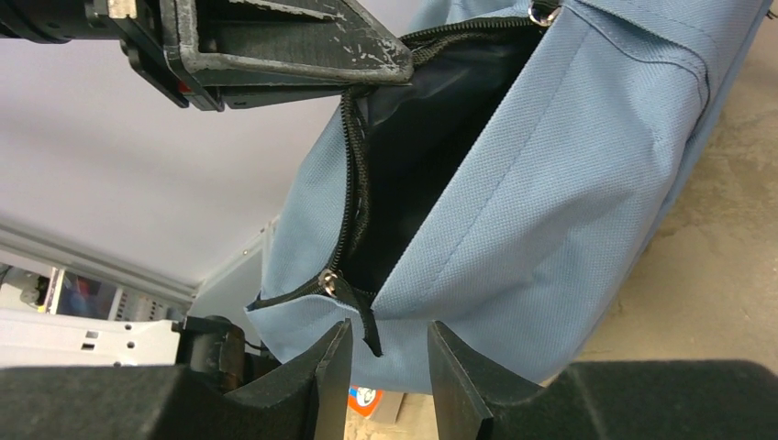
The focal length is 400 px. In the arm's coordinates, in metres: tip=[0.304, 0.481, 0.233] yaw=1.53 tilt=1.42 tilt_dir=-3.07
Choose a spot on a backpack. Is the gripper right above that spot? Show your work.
Backpack: pixel (493, 174)
Spot straight below the gripper: (567, 417)
Offset right in the image ≈ 0.050 m (as if seen from straight overhead; perspective puts the point's pixel left of the landing spot)
Offset up in the image ≈ 0.042 m
Image right, in the arm's axes = (cos(yaw), sin(yaw)) = (cos(1.53), sin(1.53)) = (0.041, 0.999)
Image up, in the arm's axes = (-sin(yaw), cos(yaw)) = (-0.999, 0.041)
Move = offset right × image right + offset up × image up = 0.050 × (0.041, 0.999) + 0.042 × (-0.999, 0.041) = (-0.040, 0.052) m
Goal = tip + move = (0.304, 0.481) + (-0.040, 0.052) = (0.264, 0.533) m
Distance to move = √((-0.040)² + 0.052²) = 0.066 m
Lined up (within 0.02 m)? 0.066 ≥ 0.02, so no
